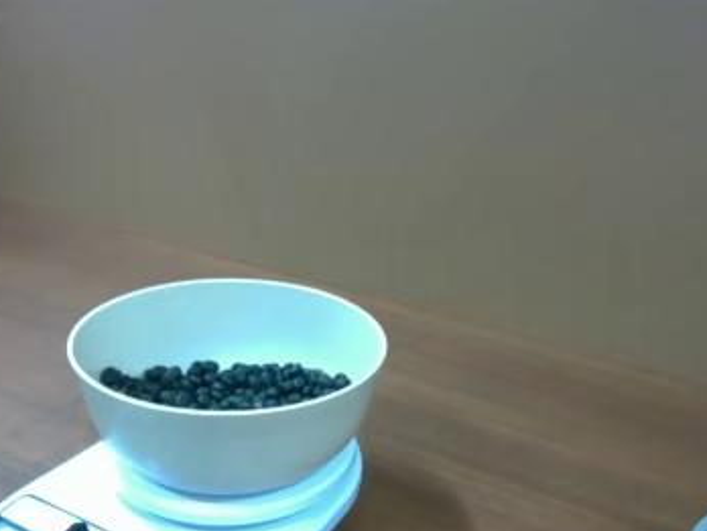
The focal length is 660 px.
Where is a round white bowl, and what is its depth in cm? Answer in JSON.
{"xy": [228, 320], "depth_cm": 43.4}
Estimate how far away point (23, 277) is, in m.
0.661
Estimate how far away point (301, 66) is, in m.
0.653
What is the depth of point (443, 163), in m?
0.628
